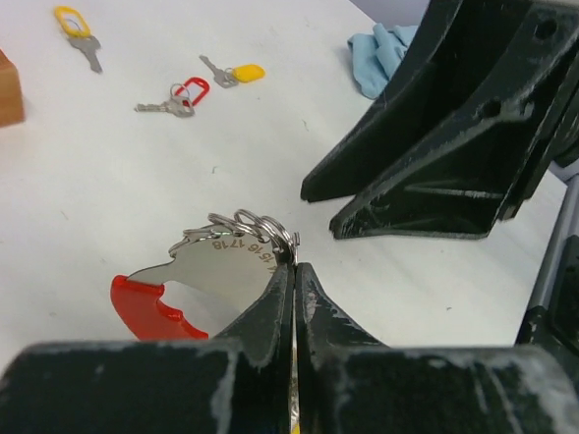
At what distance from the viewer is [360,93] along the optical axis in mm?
517

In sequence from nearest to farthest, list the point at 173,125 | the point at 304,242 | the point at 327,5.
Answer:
the point at 304,242 < the point at 173,125 < the point at 327,5

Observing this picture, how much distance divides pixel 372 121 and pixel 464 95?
0.047 m

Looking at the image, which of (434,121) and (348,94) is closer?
(434,121)

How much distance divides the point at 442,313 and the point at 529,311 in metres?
0.127

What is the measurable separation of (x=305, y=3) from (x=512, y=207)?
1.839 feet

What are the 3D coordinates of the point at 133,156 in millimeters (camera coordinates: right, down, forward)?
(-126, -49, 313)

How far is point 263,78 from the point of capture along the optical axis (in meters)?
0.449

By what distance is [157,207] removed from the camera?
0.294 metres

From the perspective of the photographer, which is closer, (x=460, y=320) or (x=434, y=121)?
(x=434, y=121)

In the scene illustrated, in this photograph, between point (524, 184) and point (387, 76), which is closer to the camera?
point (524, 184)

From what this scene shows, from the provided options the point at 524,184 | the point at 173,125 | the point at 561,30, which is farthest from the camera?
the point at 173,125

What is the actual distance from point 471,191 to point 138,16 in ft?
1.348

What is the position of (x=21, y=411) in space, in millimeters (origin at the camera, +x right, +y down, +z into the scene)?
(-21, 15, 30)

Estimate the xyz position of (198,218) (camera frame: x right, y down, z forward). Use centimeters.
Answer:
(-7.1, 0.1, 30.3)

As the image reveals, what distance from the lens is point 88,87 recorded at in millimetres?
337

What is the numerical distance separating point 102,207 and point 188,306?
0.313ft

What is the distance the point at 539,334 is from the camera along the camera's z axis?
14.62 inches

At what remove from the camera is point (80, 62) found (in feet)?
1.147

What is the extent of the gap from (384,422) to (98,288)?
9.88 inches

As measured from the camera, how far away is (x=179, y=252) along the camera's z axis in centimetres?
14.3

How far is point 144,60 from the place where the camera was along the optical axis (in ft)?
1.267

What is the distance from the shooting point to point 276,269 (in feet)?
0.440
